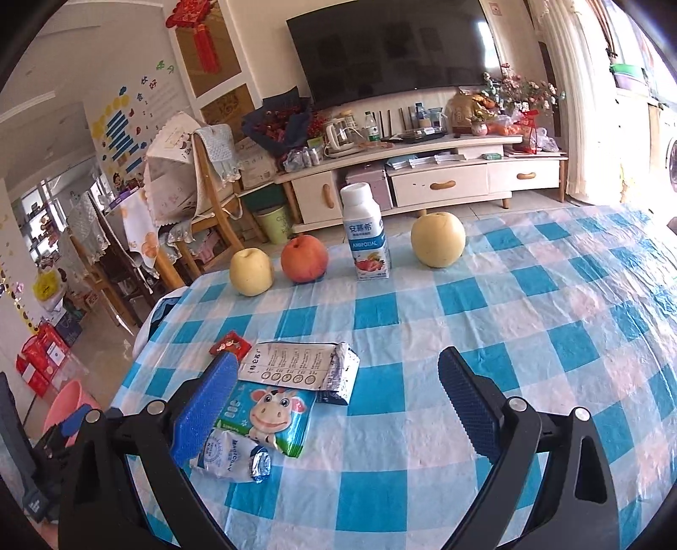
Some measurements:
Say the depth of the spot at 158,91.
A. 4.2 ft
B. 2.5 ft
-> A.
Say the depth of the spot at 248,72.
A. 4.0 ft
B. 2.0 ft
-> A.
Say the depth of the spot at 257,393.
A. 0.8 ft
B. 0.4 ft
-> A.
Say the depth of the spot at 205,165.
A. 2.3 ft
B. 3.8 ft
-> B.
